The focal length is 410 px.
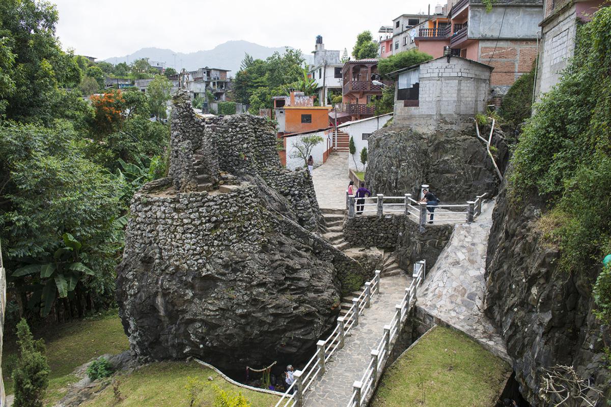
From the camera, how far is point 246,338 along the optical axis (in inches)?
463

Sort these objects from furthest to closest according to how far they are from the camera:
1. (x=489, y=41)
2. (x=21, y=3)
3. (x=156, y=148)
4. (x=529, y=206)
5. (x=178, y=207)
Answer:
(x=156, y=148) → (x=489, y=41) → (x=21, y=3) → (x=178, y=207) → (x=529, y=206)

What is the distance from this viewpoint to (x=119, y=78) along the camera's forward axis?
63.8 meters

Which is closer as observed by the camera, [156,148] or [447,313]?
[447,313]

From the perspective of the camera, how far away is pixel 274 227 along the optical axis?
13.1 metres

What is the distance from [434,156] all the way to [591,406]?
14283 millimetres

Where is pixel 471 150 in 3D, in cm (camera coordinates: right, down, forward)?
(764, -242, 1862)

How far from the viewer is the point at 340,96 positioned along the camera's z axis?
41656mm

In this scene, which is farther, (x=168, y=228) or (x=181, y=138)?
(x=181, y=138)

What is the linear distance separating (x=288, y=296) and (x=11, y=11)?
16409 millimetres

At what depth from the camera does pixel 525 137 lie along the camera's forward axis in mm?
10711

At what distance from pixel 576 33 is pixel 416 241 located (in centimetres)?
851

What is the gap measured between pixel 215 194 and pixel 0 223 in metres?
8.15

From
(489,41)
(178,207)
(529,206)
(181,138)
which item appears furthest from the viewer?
(489,41)

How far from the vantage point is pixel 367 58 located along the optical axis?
146 feet

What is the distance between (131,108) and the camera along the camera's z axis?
26.5 meters

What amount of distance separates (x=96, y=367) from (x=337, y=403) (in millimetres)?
7945

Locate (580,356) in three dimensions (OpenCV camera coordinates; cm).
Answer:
(481, 268, 709)

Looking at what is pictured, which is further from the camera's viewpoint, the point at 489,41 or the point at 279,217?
the point at 489,41

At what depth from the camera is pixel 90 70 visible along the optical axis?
5484cm

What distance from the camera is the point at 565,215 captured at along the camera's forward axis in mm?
8531

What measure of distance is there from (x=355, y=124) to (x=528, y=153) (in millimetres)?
18990

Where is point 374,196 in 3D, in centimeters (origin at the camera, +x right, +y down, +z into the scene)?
(346, -37, 2036)
